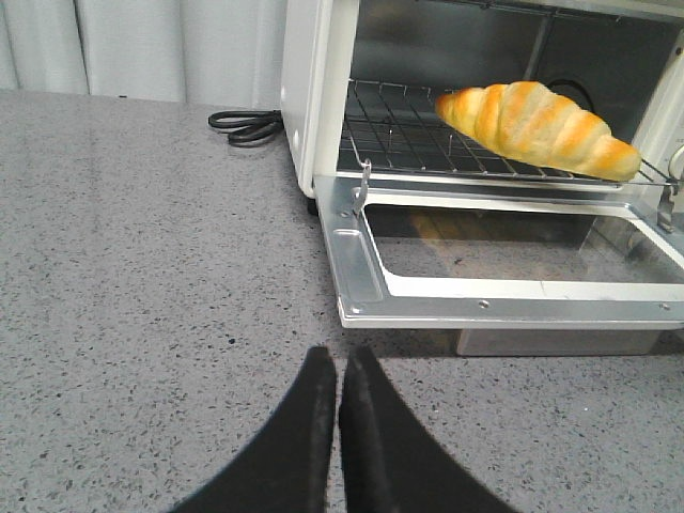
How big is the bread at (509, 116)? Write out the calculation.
True size ≈ 15.3 cm
Edges: (438, 97), (638, 152)
Size in pixels = √((638 - 438)² + (152 - 97)²) = 207 px
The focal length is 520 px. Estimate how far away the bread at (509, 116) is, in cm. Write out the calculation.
Depth = focal length × true size / size in pixels = 520 × 15.3 / 207 = 38.4 cm
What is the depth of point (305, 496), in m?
0.061
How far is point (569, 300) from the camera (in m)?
0.318
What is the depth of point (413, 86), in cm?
61.0
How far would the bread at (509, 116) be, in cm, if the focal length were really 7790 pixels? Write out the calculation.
Depth = focal length × true size / size in pixels = 7790 × 15.3 / 207 = 575.8 cm
